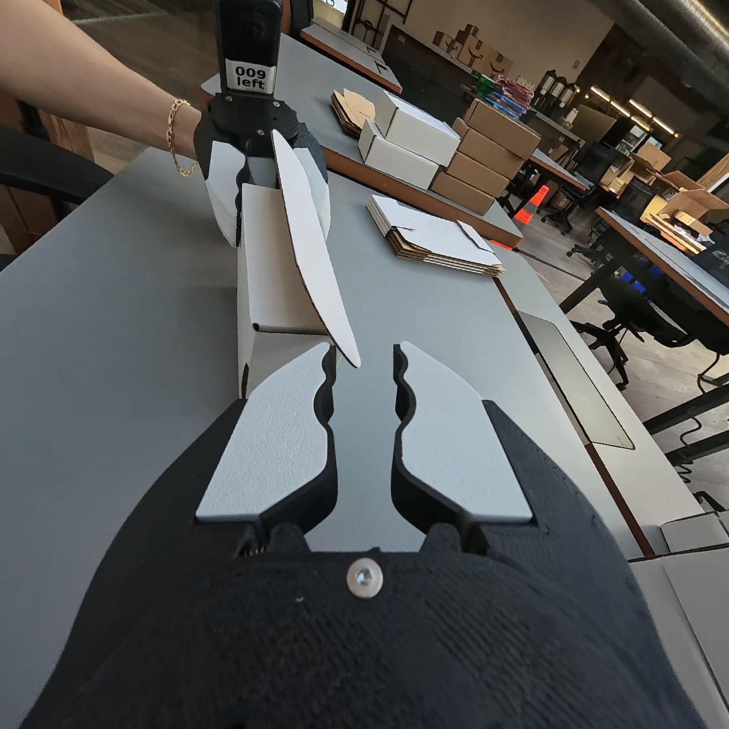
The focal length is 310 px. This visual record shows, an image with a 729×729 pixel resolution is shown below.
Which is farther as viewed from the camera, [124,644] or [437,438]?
[437,438]

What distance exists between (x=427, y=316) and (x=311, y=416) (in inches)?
13.95

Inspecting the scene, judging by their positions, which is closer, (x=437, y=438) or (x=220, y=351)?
(x=437, y=438)

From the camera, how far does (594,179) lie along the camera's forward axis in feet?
14.623

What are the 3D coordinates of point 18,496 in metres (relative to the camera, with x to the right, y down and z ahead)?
(-0.176, 0.067, 0.156)

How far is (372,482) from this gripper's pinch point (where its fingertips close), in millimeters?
136

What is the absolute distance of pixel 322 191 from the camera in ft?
0.866

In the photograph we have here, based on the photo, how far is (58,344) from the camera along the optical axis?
0.208 m

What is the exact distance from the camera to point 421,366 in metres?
0.110

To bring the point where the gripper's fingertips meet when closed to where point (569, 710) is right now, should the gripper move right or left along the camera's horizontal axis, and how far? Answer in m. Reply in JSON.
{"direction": "right", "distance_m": 0.025}

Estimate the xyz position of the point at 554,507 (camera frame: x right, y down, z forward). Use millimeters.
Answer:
(40, 30, 64)

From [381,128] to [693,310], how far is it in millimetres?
1683

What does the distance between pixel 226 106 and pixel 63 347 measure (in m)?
0.232

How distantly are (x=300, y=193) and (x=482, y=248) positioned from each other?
0.496 metres

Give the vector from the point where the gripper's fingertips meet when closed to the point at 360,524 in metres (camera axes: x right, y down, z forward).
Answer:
(-0.003, 0.120, 0.070)

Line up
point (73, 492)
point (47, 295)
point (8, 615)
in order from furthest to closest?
1. point (47, 295)
2. point (73, 492)
3. point (8, 615)

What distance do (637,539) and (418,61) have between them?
6952mm

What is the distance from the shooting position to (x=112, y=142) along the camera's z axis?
162.9 cm

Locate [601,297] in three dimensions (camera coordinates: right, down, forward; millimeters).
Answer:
(2644, -743, 3411)

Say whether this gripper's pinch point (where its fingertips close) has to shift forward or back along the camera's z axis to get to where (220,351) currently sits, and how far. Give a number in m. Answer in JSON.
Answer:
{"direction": "forward", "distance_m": 0.110}

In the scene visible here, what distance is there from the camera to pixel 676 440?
207.8 centimetres

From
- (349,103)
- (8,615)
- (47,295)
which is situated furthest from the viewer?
(349,103)

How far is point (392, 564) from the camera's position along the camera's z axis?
0.169ft

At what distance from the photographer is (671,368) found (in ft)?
9.624

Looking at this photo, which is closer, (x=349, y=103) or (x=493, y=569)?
(x=493, y=569)

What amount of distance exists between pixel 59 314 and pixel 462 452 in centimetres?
28.9

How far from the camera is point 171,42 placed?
3036 millimetres
